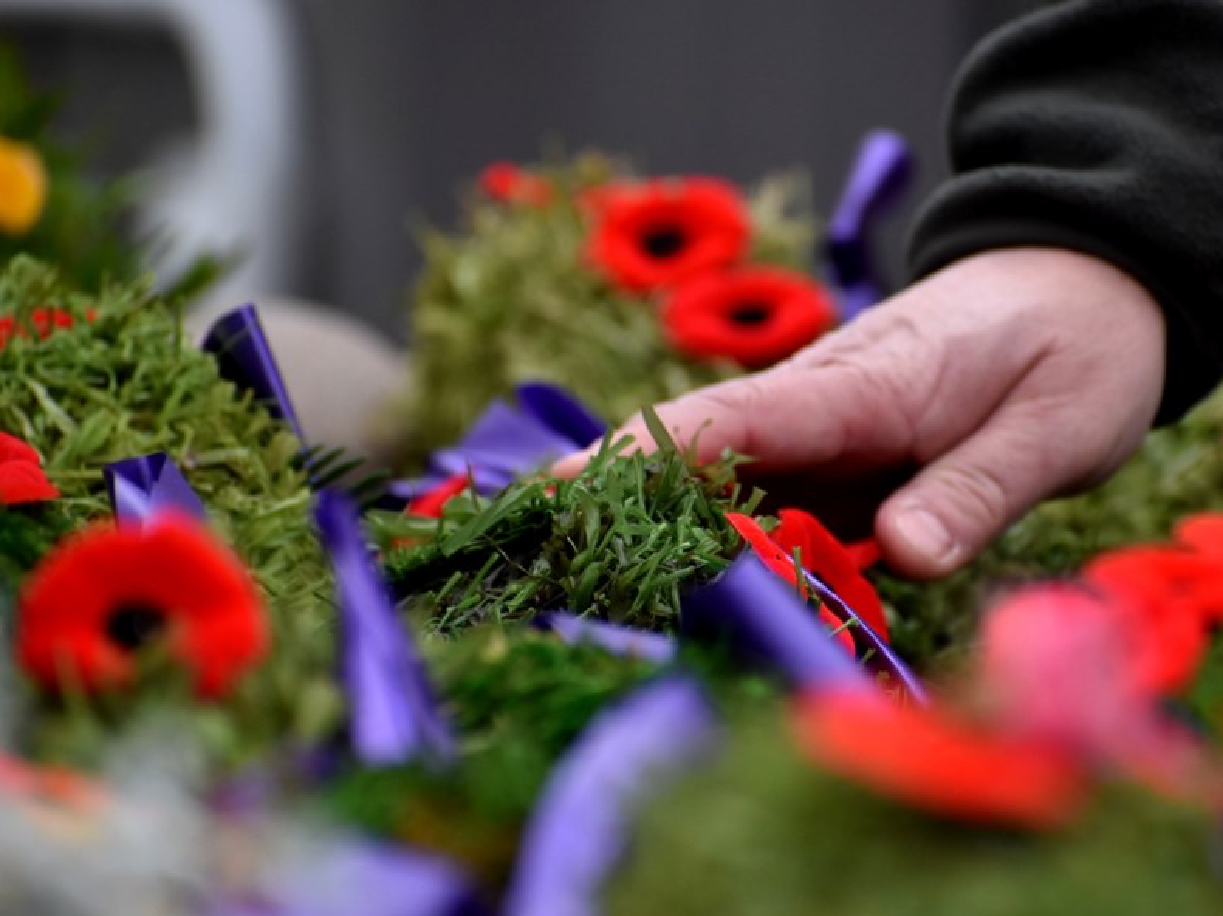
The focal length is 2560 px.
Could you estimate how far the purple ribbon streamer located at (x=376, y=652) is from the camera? about 643 mm
